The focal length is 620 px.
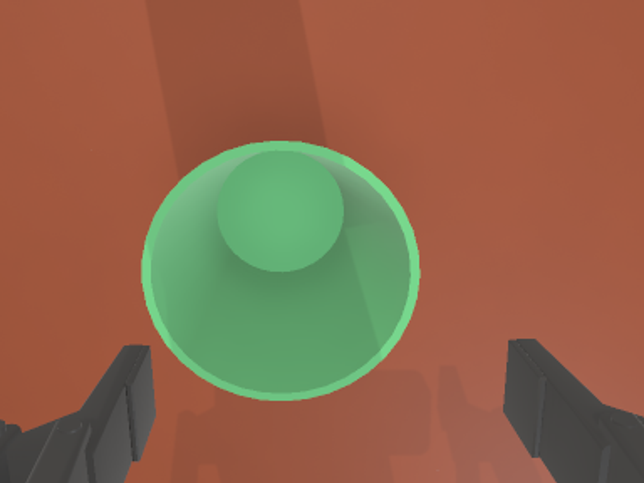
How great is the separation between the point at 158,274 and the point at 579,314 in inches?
8.10

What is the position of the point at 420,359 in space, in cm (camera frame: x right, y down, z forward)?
(4.7, 5.8, 31.1)

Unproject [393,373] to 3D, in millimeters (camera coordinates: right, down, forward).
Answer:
(35, 65, 312)

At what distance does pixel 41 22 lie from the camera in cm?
25.0

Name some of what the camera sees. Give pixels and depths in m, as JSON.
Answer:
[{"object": "cup", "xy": [280, 270], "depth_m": 0.287}]

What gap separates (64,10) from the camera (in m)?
0.249

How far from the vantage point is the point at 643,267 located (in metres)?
0.302

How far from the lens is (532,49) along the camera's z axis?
0.879 feet

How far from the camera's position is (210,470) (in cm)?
32.4

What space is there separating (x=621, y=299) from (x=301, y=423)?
16.5 centimetres

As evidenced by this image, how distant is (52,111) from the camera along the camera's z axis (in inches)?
10.30

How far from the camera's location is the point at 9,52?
9.96 inches

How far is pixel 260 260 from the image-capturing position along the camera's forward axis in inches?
11.23
